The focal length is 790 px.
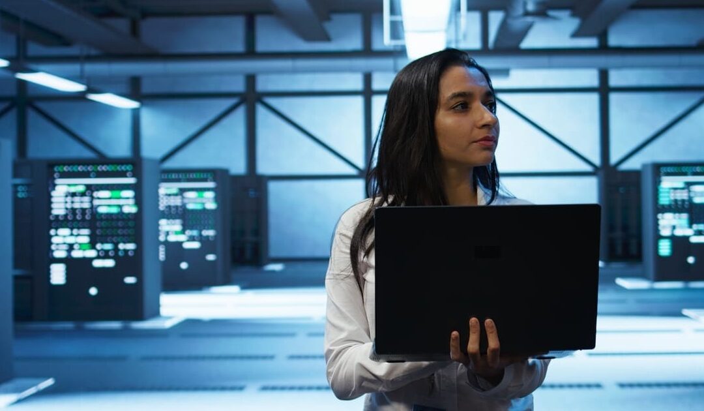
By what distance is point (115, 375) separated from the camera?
6039 millimetres

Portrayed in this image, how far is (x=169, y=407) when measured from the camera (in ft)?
16.6

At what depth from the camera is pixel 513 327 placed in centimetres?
137

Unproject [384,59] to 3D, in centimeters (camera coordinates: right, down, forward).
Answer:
(57, -260, 1410)

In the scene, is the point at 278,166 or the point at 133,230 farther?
the point at 278,166

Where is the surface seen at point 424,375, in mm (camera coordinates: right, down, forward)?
(131, 307, 1435)

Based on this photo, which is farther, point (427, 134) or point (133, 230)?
point (133, 230)

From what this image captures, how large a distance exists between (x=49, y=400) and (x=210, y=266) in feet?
19.8

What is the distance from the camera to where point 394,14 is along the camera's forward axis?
802cm

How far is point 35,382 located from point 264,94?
11.1 m

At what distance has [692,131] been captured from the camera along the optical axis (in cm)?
1564

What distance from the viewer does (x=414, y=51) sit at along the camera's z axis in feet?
29.4

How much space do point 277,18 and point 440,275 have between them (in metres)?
15.5

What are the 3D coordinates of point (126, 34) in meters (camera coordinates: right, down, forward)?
(-4.19, -3.16, 14.73)

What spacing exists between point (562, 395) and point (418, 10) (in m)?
3.92

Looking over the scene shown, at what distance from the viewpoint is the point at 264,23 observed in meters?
16.3

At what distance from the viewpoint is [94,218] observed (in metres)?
8.32

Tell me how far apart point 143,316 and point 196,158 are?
8302 millimetres

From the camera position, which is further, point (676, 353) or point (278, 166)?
point (278, 166)

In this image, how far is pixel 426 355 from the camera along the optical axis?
1367 millimetres

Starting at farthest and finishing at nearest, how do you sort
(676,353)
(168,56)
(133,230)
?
(168,56), (133,230), (676,353)

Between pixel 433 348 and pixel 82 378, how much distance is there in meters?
5.20

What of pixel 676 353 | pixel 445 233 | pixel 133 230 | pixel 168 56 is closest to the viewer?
pixel 445 233
